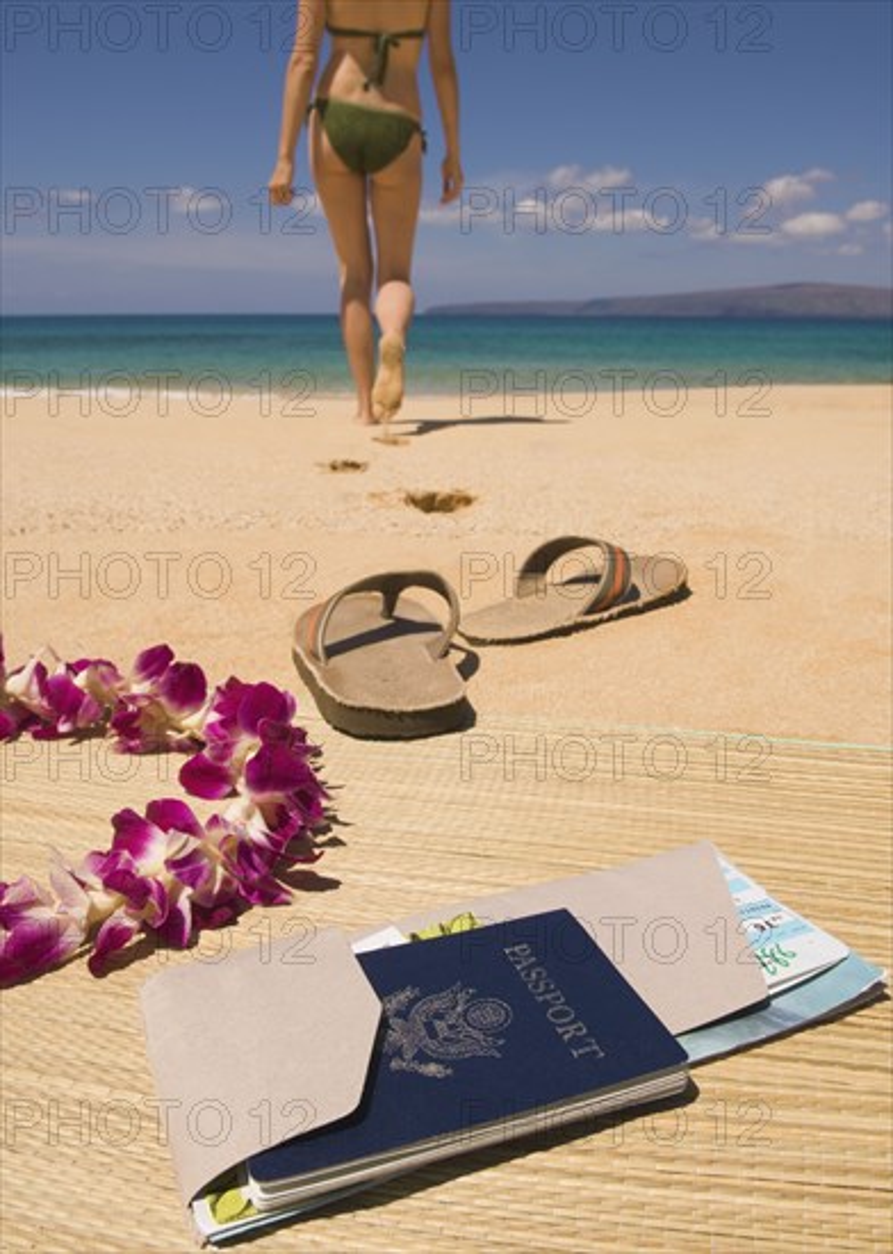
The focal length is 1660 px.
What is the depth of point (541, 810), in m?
0.550
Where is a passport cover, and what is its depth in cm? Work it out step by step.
Position in the image: (486, 1043)
Edge pixels: (249, 1161), (623, 979)
Size in the image = sqrt((623 - 249)**2 + (1161 - 979)**2) = 416 px
Physical size ~ 11.7 cm
Distance = focal length * physical size / size in the image = 1660 * 11.7 / 416 = 46.7 cm
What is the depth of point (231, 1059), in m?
0.461
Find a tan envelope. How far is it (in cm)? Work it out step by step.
Position in the image: (329, 1013)
Edge pixels: (156, 1077), (734, 908)
Size in the image = sqrt((734 - 156)**2 + (1077 - 908)**2) = 602 px
Physical size ~ 17.1 cm
Distance = focal length * physical size / size in the image = 1660 * 17.1 / 602 = 47.2 cm
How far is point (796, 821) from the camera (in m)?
0.542
